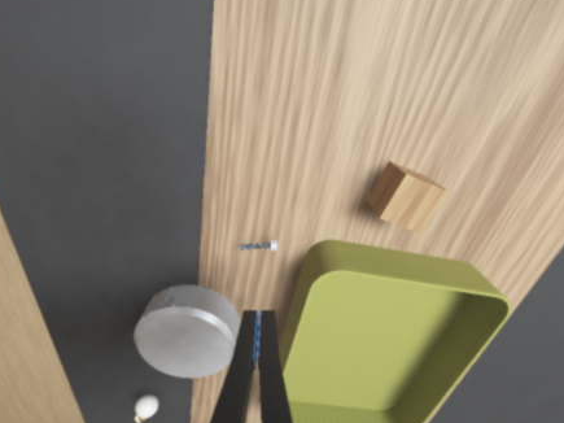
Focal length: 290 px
Query: How long would a straight line from the bolt seen at [259, 245] to the bulb seen at [145, 406] be?
A. 2.0 in
B. 4.3 in
C. 9.1 in
Result: C
Query: Estimate the true distance between the cube seen at [406, 197] and the can seen at [188, 331].
A. 7.4 in
B. 5.2 in
Result: A
Query: Which sits in front relative to the camera, the bolt seen at [259, 245] or the bulb seen at [145, 406]?
A. the bolt
B. the bulb
Result: A
Query: nearer the camera? the can seen at [188, 331] or the tray seen at [381, 340]
A. the can
B. the tray
Result: A
Query: How far is the tray seen at [381, 340] away from point [409, 94]?
A. 4.9 in
B. 8.6 in
Result: B
Query: How far does the camera sit from point [96, 157]?
A. 8.1 in
B. 14.5 in
Result: A
Query: Is point [166, 321] more remote from the camera than point [492, 52]?
A. No
B. Yes
Result: B
